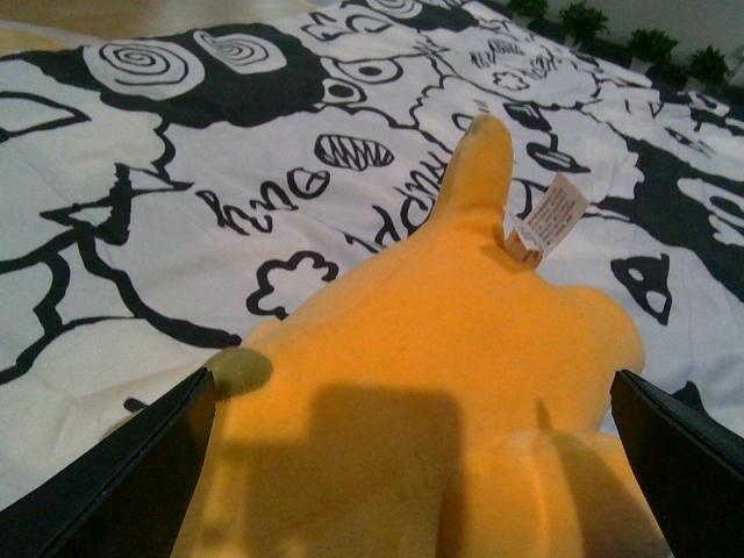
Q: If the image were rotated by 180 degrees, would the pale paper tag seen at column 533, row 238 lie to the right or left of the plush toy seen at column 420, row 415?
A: Left.
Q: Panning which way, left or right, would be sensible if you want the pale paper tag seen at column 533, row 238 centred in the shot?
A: Right.
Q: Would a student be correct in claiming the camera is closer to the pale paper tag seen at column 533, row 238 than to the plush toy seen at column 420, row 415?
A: No.
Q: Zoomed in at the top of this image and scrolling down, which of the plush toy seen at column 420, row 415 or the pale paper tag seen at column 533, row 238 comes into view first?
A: The pale paper tag.
